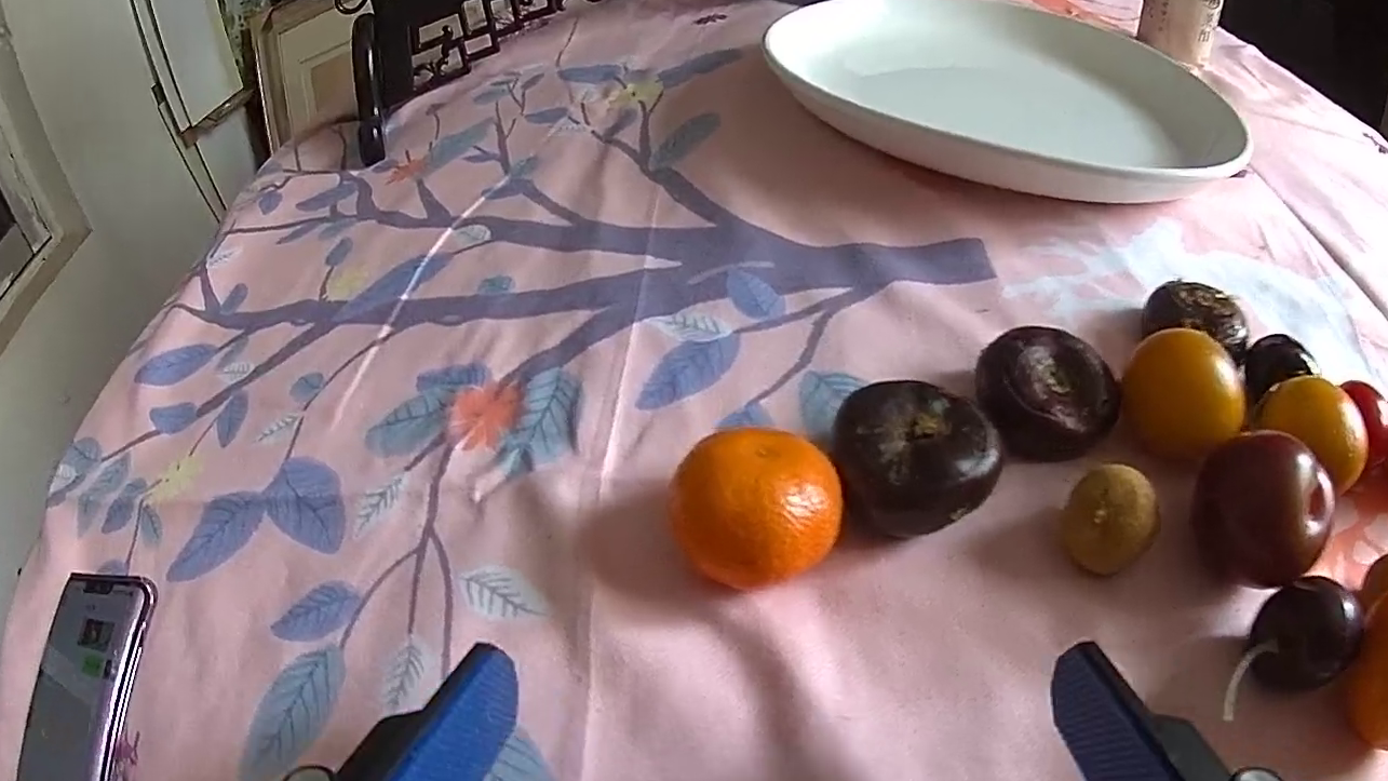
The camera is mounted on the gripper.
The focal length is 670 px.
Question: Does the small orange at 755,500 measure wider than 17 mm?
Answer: Yes.

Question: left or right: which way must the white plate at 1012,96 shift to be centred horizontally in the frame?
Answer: Left.

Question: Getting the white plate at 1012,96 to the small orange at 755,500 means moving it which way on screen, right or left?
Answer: Left.

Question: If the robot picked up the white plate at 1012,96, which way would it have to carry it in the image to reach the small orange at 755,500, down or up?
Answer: Down.

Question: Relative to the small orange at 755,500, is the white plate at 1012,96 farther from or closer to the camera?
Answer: Farther.

